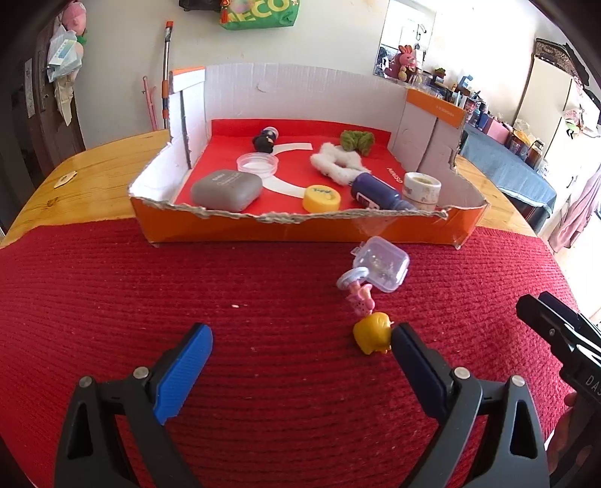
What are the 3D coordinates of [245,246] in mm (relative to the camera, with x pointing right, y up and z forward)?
(-38, 10, 156)

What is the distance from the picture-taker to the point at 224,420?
0.284 feet

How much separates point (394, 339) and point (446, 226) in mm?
101

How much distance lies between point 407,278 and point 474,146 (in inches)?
31.23

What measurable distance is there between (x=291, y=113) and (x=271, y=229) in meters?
0.216

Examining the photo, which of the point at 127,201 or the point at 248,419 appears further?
the point at 127,201

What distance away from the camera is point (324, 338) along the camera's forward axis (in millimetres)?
121

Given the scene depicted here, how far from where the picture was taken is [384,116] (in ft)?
0.869

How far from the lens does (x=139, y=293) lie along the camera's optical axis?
12.2cm

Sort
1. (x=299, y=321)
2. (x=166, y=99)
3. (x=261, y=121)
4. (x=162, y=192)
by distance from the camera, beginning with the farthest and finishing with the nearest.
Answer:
(x=166, y=99) > (x=261, y=121) > (x=162, y=192) > (x=299, y=321)

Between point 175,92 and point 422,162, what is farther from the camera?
point 422,162

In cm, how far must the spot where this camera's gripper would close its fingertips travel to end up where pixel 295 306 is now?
0.9

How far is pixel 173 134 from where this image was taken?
0.165 metres

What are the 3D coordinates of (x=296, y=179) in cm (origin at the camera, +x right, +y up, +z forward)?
(-0.4, 7.9, 21.4)

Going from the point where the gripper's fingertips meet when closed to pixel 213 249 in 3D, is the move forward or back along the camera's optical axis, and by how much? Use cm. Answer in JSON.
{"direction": "forward", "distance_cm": 2.0}

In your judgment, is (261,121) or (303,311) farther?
(261,121)

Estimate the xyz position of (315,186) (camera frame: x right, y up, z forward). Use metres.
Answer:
(0.012, 0.062, 0.183)

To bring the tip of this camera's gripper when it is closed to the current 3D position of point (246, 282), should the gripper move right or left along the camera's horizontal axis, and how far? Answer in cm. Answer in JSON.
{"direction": "left", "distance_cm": 3.3}

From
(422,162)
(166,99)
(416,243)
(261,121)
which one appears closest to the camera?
(416,243)

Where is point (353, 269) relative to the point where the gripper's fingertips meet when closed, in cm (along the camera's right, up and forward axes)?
(3.2, 2.9, 0.5)

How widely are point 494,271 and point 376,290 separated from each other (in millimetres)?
150

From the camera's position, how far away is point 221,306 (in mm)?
126

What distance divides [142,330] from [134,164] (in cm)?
25.0

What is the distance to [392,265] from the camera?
14.2 centimetres

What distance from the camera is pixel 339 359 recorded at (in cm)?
11.4

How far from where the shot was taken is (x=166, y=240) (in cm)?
14.5

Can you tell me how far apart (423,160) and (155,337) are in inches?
12.33
